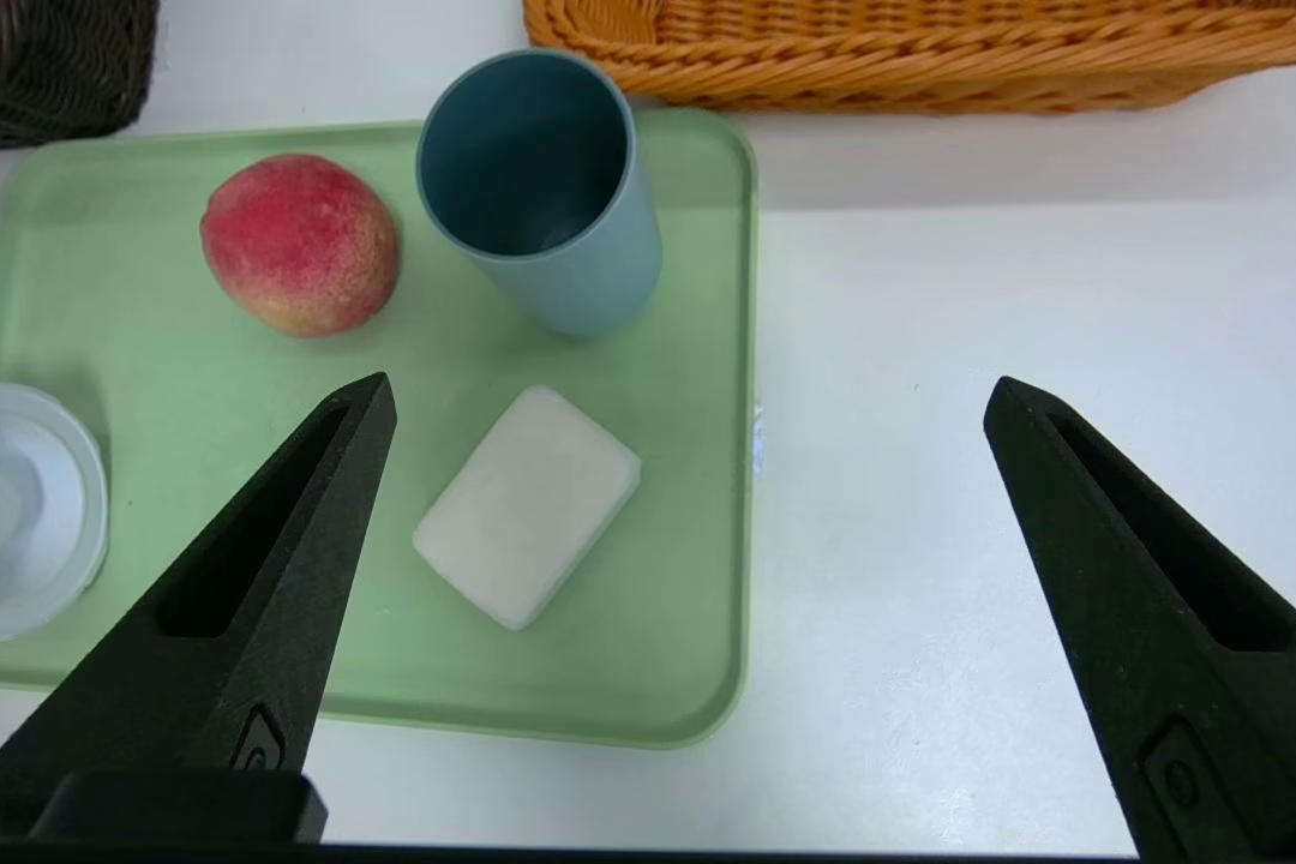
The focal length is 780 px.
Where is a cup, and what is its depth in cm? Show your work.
Location: (531, 175)
Opposite edges: (502, 55), (568, 334)
Span in pixels = sqrt((568 - 502)**2 + (334 - 55)**2) = 287 px
Physical span ~ 10.8 cm
Depth = focal length * physical span / span in pixels = 780 * 10.8 / 287 = 29.4 cm
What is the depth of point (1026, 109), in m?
0.323
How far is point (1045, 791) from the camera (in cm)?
28.6
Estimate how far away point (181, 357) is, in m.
0.375
